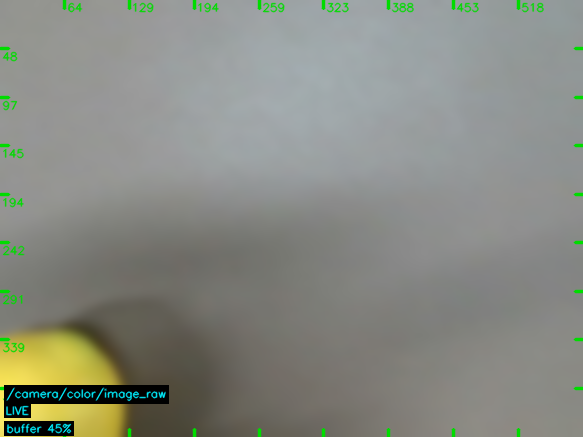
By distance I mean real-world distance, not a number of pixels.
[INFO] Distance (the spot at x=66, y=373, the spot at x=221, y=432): 3.1 inches
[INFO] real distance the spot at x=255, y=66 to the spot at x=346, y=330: 4.4 inches
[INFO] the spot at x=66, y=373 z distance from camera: 8.8 inches
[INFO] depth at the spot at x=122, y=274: 10.5 inches
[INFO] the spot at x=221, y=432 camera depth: 10.8 inches
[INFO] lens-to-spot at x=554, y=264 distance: 11.0 inches
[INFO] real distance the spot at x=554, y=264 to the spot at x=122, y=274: 6.9 inches
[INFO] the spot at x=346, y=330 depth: 10.8 inches
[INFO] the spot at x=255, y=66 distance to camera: 10.4 inches
